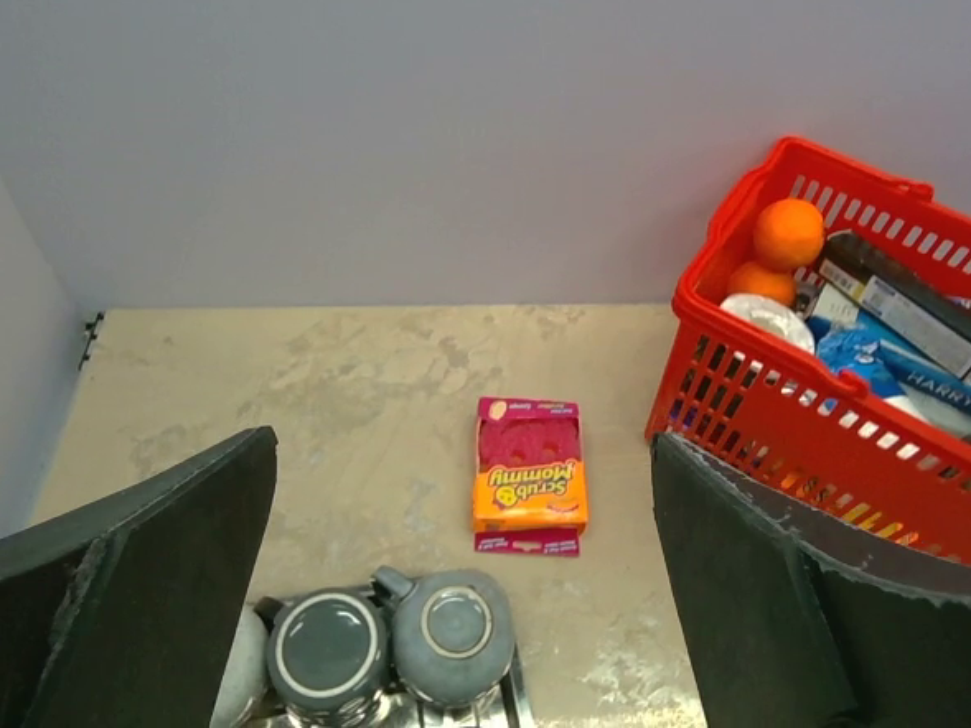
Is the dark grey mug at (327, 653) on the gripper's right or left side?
Left.
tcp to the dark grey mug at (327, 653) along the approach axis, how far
5.5 cm.
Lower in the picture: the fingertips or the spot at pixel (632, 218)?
The fingertips.
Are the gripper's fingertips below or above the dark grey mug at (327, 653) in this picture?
Above.
